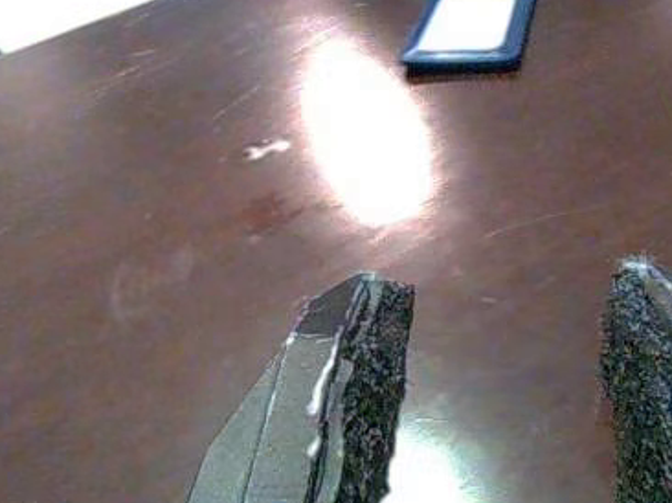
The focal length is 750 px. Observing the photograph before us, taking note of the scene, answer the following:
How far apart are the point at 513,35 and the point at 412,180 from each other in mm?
127

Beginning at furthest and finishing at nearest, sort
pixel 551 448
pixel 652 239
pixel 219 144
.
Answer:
pixel 219 144
pixel 652 239
pixel 551 448

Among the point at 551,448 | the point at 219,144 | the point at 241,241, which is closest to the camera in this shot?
the point at 551,448

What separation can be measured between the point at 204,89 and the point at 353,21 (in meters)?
0.111

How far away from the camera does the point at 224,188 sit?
39.4 centimetres

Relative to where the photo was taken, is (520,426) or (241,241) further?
(241,241)

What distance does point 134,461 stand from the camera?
27.0 centimetres

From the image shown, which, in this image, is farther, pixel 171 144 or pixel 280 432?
pixel 171 144

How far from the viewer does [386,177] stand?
360mm

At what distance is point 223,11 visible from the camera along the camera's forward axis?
59.7 centimetres

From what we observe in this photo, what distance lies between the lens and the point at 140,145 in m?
0.459

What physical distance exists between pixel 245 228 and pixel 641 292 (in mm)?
276

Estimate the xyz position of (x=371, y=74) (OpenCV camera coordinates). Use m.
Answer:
(0.022, -0.106, 0.445)

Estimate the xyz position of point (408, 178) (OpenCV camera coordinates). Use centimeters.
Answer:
(3.5, -3.5, 35.4)

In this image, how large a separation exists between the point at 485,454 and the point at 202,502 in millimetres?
171

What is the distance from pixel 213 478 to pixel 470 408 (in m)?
0.180

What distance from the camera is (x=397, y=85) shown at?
0.425 meters

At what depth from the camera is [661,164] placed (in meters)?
0.312

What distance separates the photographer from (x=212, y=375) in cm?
29.2

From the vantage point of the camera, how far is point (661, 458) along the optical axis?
8.2 centimetres

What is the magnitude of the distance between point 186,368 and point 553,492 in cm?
14.8

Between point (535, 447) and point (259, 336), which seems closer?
point (535, 447)

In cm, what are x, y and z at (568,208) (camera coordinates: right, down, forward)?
(9.8, -1.8, 30.8)
